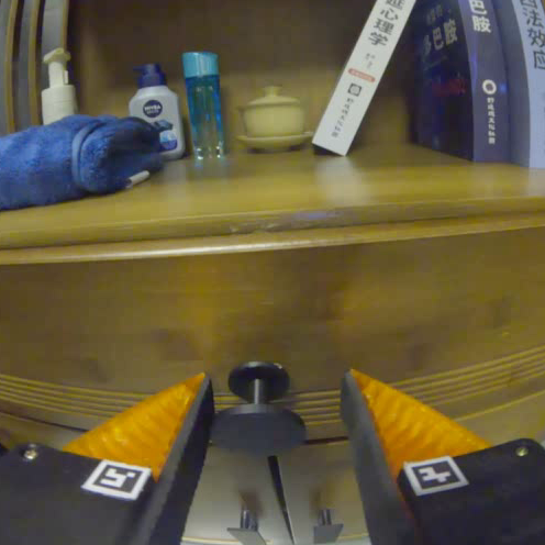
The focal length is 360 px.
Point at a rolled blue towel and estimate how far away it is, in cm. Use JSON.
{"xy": [43, 163], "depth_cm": 18.2}
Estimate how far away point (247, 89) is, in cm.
43.3
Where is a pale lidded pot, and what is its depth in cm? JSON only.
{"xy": [274, 118], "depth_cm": 35.5}
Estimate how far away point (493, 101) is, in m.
0.234
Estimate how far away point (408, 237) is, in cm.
13.0
